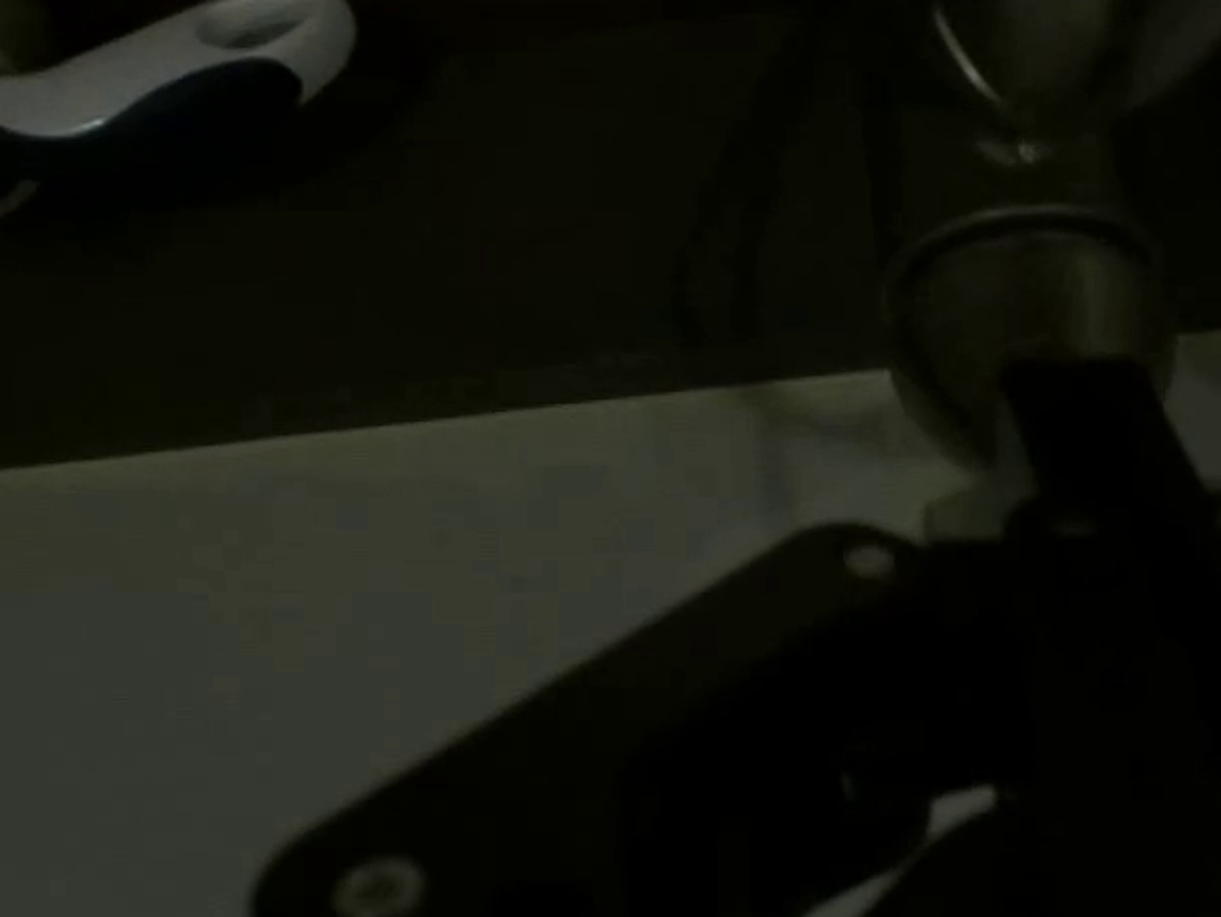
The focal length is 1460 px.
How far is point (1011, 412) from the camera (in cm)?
15.5
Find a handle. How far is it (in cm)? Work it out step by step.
Location: (181, 90)
Endpoints: (106, 44), (128, 161)
Size in pixels = √((128 − 106)² + (161 − 44)²) = 119 px
Physical size ≈ 2.8 cm
Distance from the camera = focal length × physical size / size in pixels = 1460 × 2.8 / 119 = 34.4 cm
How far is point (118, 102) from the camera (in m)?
0.347
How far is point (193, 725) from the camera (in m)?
0.373
